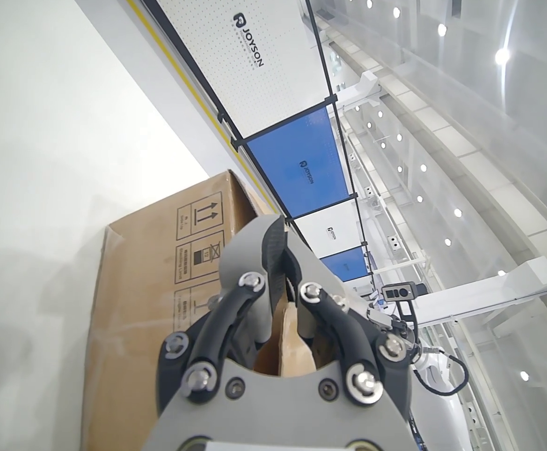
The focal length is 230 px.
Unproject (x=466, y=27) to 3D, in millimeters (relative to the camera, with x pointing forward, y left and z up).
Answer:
(5222, -5095, 5290)

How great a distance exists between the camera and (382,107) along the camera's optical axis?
8.972 metres

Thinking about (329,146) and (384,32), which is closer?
(329,146)

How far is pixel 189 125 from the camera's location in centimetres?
173.2

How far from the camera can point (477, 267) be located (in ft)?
20.931

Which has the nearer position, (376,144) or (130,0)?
(130,0)

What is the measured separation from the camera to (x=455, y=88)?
6370 mm

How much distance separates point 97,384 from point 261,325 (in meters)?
0.176

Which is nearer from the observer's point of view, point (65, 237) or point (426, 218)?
point (65, 237)

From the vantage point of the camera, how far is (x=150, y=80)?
57.10 inches

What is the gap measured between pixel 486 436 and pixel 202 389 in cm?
1002.6

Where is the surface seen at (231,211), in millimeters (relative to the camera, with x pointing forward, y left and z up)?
(184, 34, 11)

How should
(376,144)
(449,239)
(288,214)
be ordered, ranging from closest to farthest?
(288,214) < (449,239) < (376,144)

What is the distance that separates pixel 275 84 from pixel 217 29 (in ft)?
2.043

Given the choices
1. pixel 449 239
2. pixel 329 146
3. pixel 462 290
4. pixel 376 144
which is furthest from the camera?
pixel 376 144

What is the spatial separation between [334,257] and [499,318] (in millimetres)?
6268

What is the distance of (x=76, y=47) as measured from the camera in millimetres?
274

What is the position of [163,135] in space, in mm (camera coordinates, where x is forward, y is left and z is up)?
(393, 193, 158)

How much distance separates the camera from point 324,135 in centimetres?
246.8

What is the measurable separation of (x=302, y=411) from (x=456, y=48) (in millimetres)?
9293

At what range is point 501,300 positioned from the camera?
500.4cm

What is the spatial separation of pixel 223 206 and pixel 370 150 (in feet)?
34.599

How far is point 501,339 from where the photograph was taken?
5879mm
